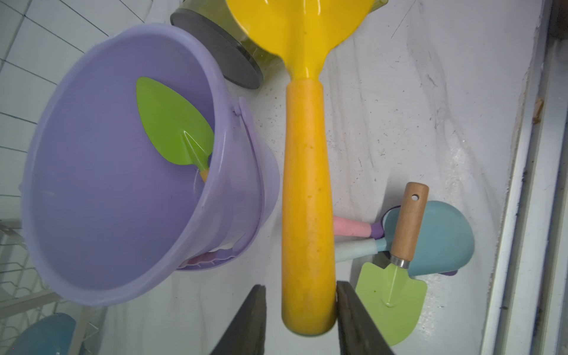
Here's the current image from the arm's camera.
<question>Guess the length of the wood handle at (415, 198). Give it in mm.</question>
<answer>78 mm</answer>
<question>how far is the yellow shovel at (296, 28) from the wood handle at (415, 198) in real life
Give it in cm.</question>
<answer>19.7 cm</answer>
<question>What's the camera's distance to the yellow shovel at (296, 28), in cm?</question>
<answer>10.3 cm</answer>
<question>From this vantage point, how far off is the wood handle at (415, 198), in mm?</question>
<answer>218 mm</answer>
